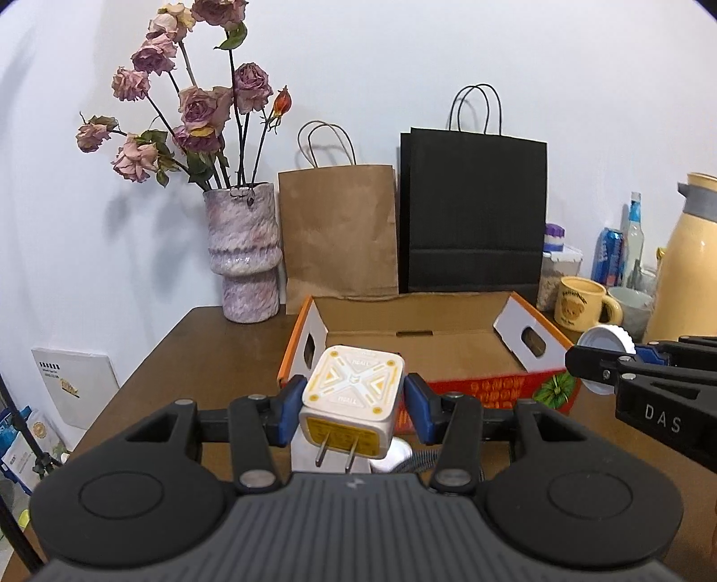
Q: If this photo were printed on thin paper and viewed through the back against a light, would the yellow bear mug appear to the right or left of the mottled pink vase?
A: left
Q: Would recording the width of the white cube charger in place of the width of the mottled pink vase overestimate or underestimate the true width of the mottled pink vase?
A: underestimate
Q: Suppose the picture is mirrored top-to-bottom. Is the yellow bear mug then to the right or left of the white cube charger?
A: right
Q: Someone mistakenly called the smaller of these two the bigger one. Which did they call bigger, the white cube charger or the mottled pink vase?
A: the white cube charger
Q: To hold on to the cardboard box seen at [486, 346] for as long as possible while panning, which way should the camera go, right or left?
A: right
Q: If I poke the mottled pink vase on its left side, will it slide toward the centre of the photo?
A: yes
